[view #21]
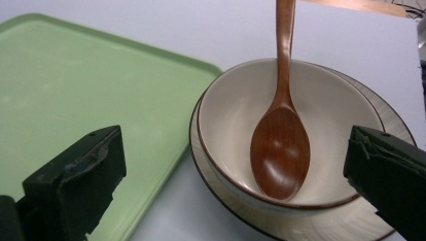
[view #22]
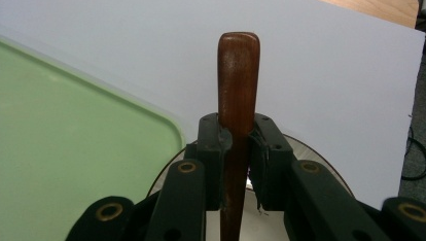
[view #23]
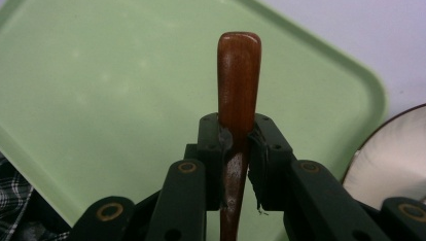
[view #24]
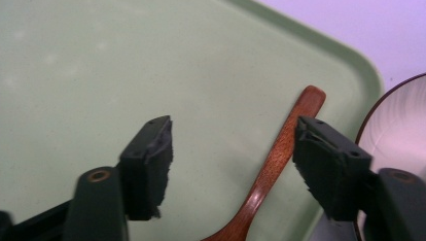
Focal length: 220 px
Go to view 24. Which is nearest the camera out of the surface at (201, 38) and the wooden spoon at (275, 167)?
the wooden spoon at (275, 167)

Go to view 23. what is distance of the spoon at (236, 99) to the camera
around 8.3 centimeters

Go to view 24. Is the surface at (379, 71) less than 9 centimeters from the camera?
no

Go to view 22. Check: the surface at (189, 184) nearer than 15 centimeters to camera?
yes

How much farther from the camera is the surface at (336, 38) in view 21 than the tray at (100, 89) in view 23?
9.0 centimeters

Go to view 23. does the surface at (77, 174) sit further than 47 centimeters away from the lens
no

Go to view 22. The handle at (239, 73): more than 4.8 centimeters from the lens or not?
yes

